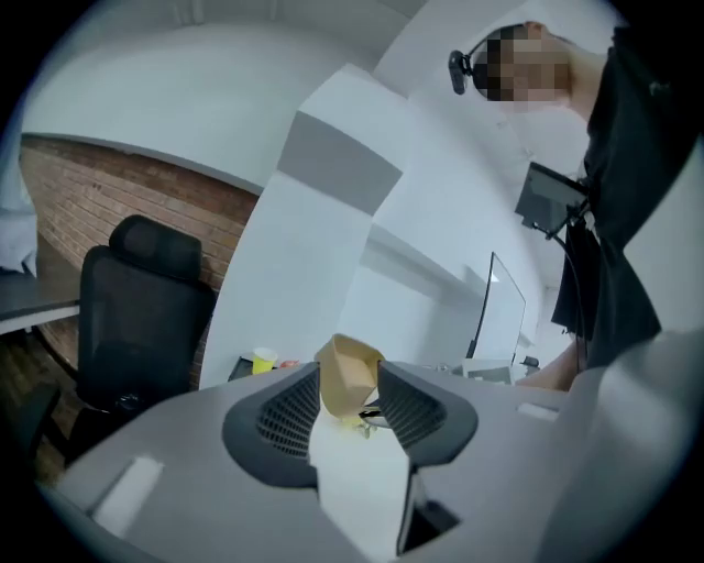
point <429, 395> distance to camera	6.2 centimeters.
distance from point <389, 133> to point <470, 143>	147.9 centimeters.
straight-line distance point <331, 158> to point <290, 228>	27.0 centimeters.
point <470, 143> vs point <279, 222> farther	Point <470, 143>.
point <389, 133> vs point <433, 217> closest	Point <389, 133>.
